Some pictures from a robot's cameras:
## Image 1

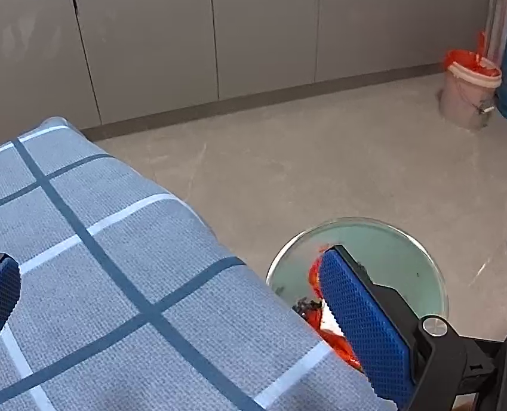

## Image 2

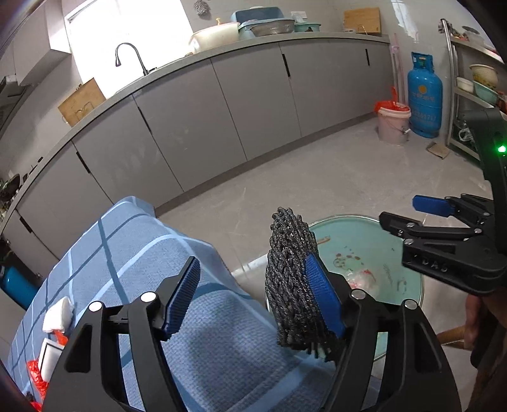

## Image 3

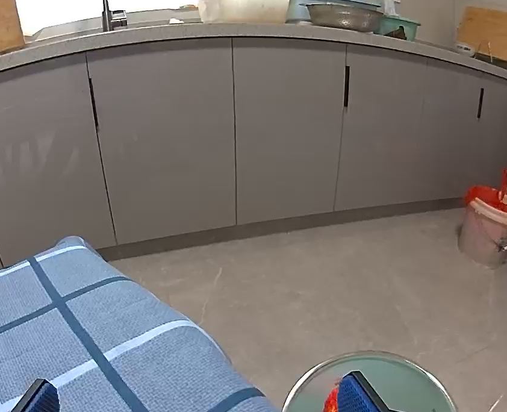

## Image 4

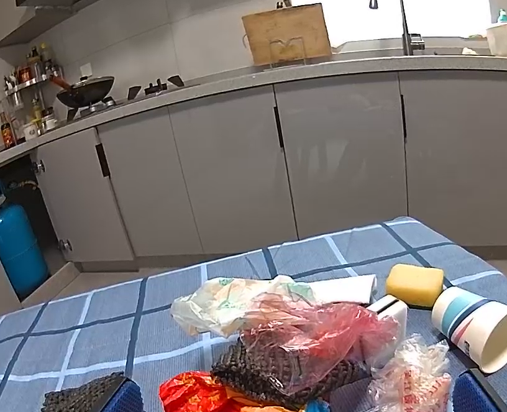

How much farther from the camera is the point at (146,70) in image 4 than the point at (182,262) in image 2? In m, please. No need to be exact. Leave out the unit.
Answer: 1.82
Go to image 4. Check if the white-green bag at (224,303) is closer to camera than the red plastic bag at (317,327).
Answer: Nope.
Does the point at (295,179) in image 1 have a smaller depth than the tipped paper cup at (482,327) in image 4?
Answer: Nope.
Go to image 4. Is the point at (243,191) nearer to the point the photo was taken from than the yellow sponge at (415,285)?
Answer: Nope.
